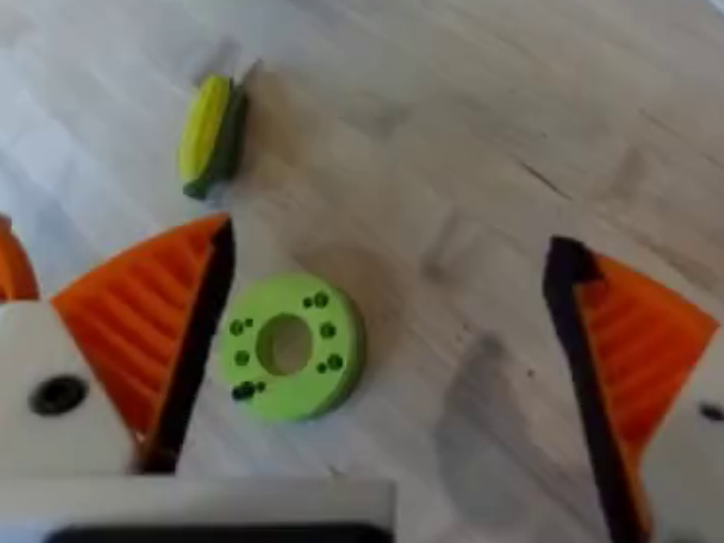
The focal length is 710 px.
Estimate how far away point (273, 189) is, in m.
0.477
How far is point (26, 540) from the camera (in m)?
0.115
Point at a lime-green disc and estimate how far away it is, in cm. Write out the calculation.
Position in the image: (281, 396)
Edge pixels: (291, 275), (291, 419)
Span in the image = 419 - 275 = 144 px
Physical span ≈ 8.4 cm
Distance from the camera = focal length × physical span / span in the image = 710 × 8.4 / 144 = 41.4 cm
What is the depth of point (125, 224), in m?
0.507
